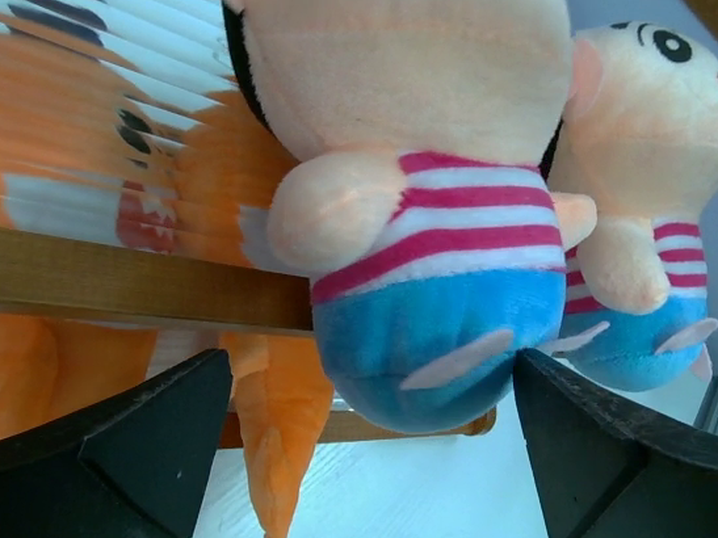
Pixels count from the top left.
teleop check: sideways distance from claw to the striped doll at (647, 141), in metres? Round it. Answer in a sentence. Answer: Seen from the wrist camera, the striped doll at (647, 141) is offset from the fingertips by 0.10 metres right.
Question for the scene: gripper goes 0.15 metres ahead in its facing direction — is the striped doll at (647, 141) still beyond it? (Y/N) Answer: N.
